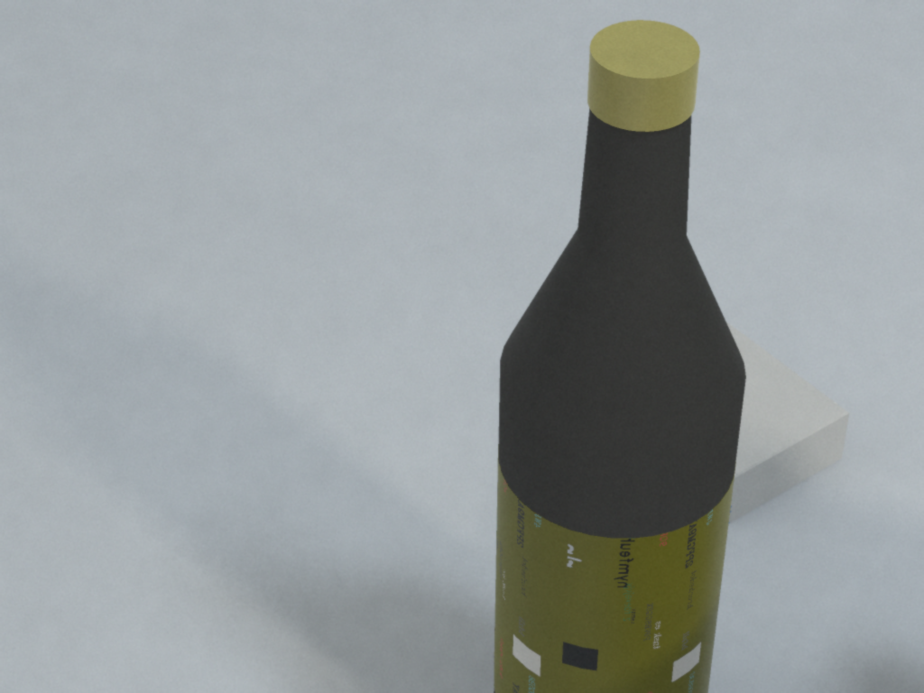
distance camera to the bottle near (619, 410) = 598 millimetres
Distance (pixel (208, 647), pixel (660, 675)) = 202 millimetres
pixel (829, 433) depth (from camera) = 853 millimetres
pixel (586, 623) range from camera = 651 millimetres
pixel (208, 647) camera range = 789 millimetres
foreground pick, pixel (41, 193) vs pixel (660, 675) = pixel (660, 675)
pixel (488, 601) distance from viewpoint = 808 millimetres
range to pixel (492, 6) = 1156 millimetres
